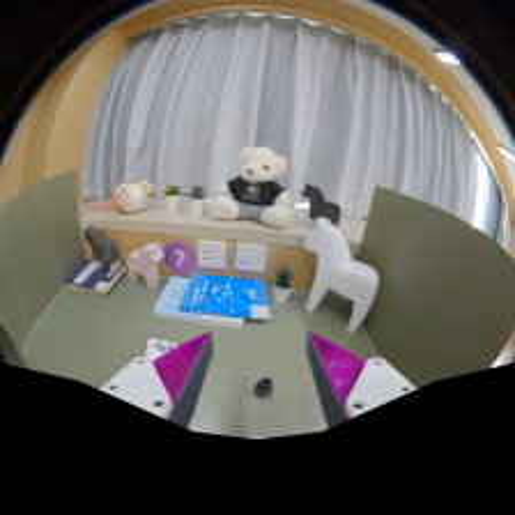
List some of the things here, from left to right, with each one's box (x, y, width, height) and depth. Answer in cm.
black horse figurine: [85, 225, 37, 53], 50.9 cm
round plush toy: [92, 182, 62, 32], 56.5 cm
pink elephant figurine: [126, 244, 37, 46], 52.5 cm
white game controller: [145, 338, 32, 23], 31.6 cm
light blue book: [154, 276, 90, 50], 50.8 cm
purple round sign: [163, 241, 35, 35], 60.3 cm
potted green plant: [166, 184, 16, 28], 64.5 cm
blue book: [179, 274, 90, 46], 54.3 cm
potted green plant: [189, 184, 16, 32], 62.5 cm
round plush toy: [209, 147, 83, 83], 59.9 cm
small black object: [253, 377, 21, 21], 29.5 cm
potted green plant: [274, 264, 20, 39], 58.0 cm
black horse figurine: [301, 184, 39, 41], 61.0 cm
white horse figurine: [303, 218, 76, 115], 48.6 cm

